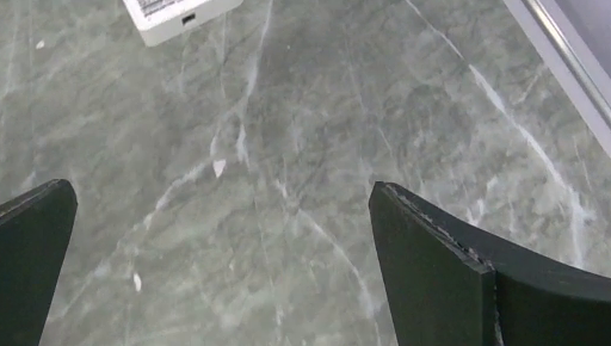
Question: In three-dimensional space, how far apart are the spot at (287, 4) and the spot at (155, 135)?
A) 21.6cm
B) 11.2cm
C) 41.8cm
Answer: B) 11.2cm

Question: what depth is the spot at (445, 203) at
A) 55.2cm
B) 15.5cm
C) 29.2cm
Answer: C) 29.2cm

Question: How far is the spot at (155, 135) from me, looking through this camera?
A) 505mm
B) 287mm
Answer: B) 287mm

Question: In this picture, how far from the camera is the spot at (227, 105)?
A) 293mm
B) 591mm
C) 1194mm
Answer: A) 293mm

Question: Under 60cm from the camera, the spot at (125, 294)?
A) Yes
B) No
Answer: A) Yes

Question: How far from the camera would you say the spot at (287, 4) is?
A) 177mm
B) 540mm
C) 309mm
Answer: C) 309mm

